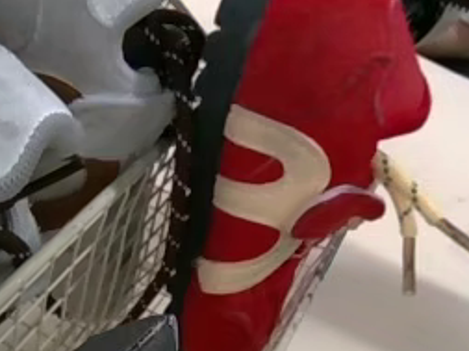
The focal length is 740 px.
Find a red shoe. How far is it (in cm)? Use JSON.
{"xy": [327, 82], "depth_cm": 19.3}
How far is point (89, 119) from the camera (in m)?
0.198
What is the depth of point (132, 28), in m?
0.196
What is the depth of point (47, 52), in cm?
19.7
